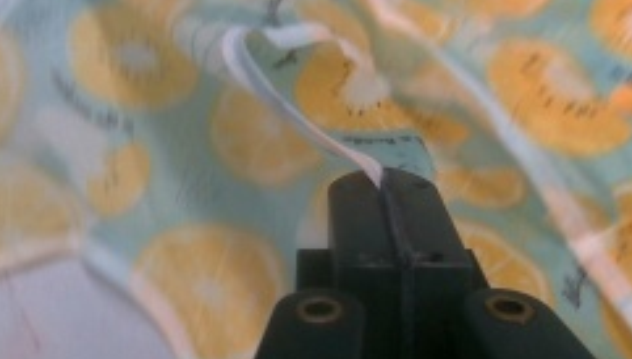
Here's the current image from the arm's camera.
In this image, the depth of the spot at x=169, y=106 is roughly 22.3 centimetres.
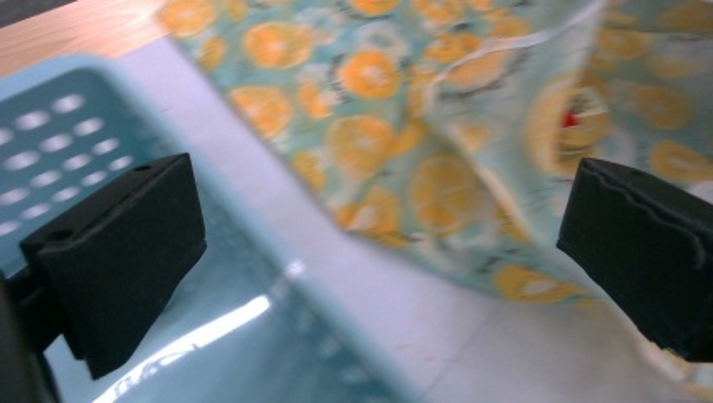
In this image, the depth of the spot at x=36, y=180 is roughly 17.2 centimetres.
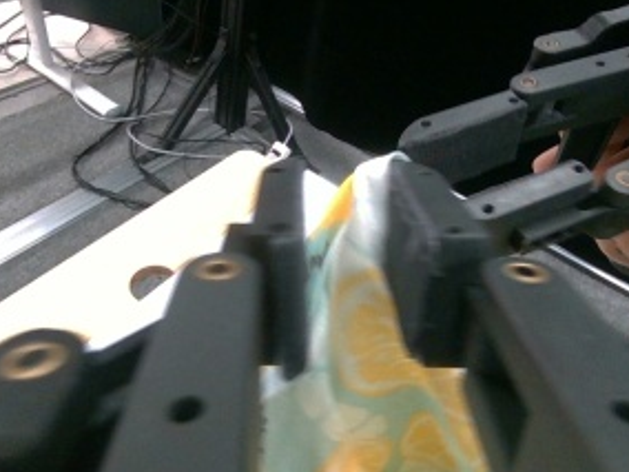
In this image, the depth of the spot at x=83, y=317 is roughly 44.8 centimetres.
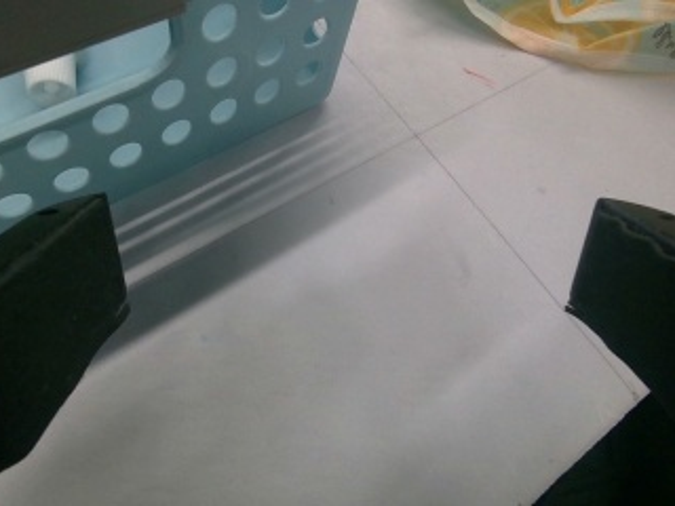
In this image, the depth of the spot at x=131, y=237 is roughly 13.3 centimetres.
